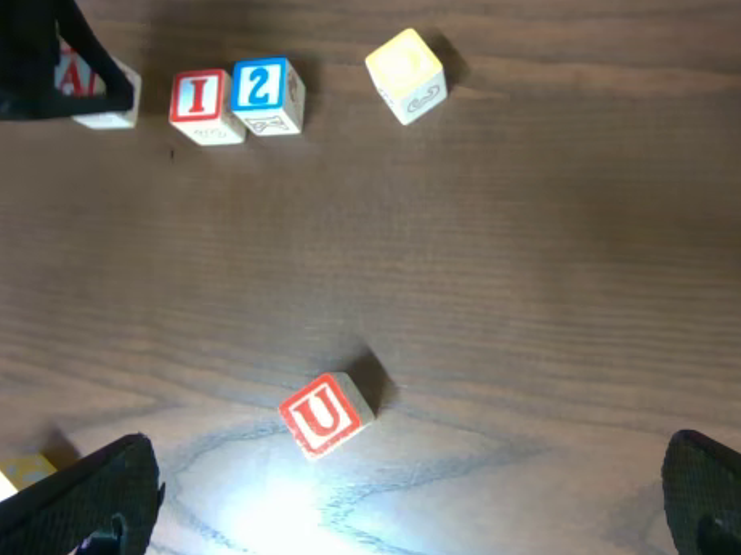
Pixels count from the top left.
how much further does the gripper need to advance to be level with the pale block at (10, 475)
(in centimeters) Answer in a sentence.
The approach depth from the fingertips to the pale block at (10, 475) is about 12.9 centimeters.

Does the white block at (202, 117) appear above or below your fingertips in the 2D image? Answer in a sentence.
In the 2D image, the white block at (202, 117) is above the fingertips.

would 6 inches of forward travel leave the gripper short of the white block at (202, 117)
yes

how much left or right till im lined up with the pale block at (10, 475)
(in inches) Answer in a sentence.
The left-right offset of the pale block at (10, 475) with respect to the end effector is 8.1 inches to the left.

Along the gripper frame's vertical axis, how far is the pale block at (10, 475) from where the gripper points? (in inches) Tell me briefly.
Move the gripper 5.2 inches down.

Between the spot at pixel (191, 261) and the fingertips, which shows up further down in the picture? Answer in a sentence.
In the picture, the fingertips appear further down.

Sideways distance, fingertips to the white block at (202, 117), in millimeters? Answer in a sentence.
Measured sideways from the fingers, the position of the white block at (202, 117) is 107 millimeters to the left.

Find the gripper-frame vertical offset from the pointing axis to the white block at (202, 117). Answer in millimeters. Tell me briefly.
It's 37 millimeters up.

